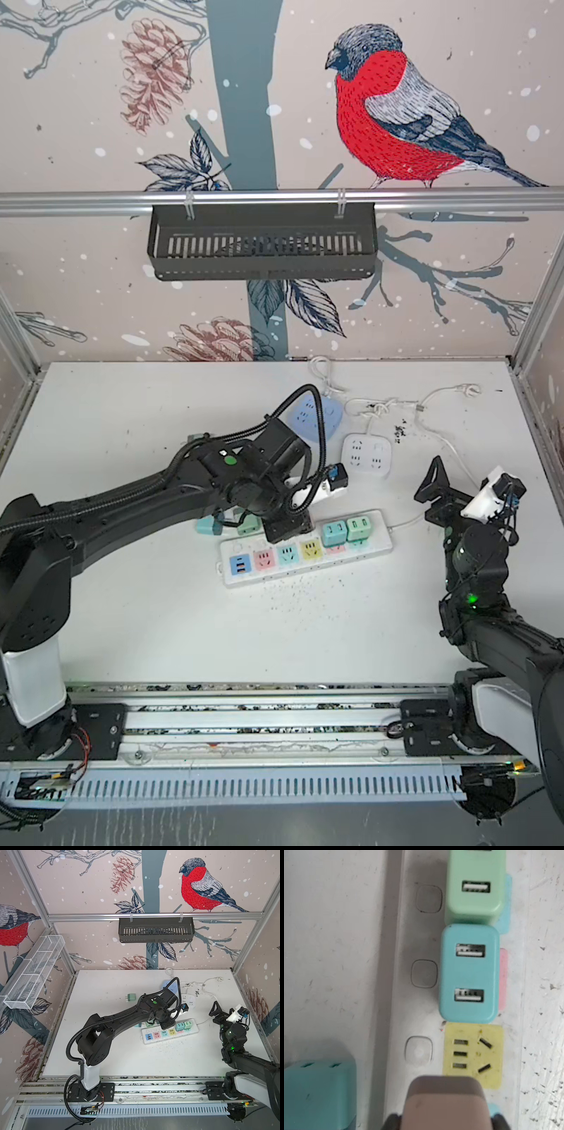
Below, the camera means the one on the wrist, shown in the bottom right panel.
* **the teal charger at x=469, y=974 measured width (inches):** 1
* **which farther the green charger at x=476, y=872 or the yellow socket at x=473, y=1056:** yellow socket
